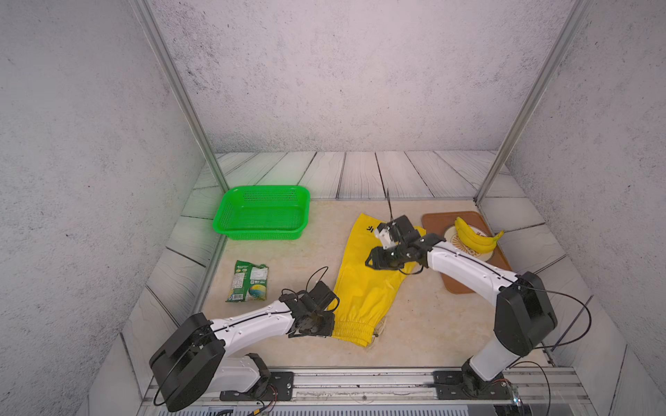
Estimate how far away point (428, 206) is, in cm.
121.9
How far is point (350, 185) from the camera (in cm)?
120.8
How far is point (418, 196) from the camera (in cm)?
127.2
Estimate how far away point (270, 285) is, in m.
0.958
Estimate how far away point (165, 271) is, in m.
0.813
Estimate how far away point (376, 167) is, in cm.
114.0
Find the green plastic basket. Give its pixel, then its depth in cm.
(242, 212), 118.0 cm
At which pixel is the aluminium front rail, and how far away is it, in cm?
(347, 393), 73.5 cm
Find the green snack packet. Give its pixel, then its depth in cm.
(250, 281), 93.6 cm
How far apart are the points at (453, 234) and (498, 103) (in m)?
0.507
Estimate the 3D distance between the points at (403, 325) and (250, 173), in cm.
87.3
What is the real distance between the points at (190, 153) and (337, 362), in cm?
88.2
